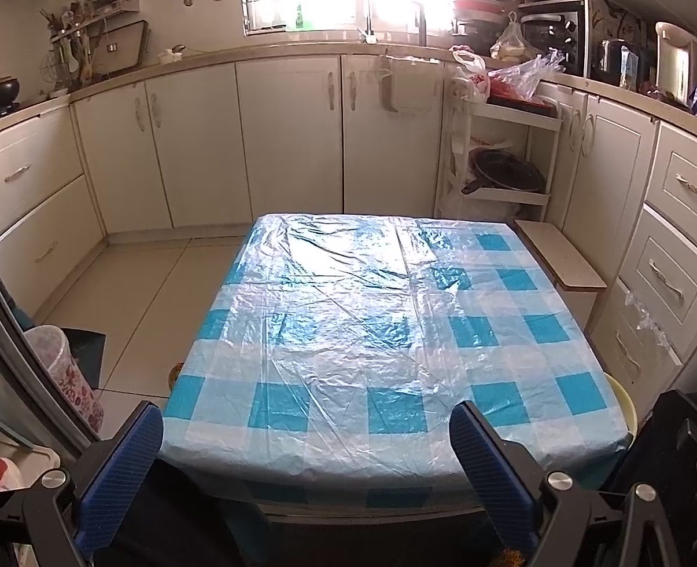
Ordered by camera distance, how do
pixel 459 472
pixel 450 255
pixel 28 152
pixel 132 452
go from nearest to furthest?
pixel 132 452, pixel 459 472, pixel 450 255, pixel 28 152

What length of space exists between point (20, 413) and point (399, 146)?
1.31 meters

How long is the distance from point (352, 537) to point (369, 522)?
0.05 m

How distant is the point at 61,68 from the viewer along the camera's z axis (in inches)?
43.94

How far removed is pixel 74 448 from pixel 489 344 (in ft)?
2.29

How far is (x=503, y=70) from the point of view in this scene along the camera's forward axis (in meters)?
0.93

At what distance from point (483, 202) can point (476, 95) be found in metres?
0.36

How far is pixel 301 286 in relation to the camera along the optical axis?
1.560 feet

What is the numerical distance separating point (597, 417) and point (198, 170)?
4.580 ft

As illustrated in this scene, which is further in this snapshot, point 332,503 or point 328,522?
point 328,522

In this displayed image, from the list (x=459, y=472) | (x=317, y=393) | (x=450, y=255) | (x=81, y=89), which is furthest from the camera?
(x=81, y=89)

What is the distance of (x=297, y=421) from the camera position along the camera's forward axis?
300mm

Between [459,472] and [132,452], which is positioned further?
[459,472]

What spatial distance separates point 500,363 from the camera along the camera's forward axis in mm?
368

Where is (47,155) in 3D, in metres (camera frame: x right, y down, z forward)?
(-1.091, -0.508, 0.908)

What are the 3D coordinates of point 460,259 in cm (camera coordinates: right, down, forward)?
(17.8, -3.8, 54.4)

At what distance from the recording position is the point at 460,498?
0.27m

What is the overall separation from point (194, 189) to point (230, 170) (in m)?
0.18

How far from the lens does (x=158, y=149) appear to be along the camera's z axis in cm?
116.8

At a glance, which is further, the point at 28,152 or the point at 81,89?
the point at 81,89

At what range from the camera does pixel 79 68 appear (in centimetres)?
115.0

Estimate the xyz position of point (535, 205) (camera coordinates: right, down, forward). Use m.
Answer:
(0.679, -0.282, 1.136)

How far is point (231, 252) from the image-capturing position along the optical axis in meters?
1.35
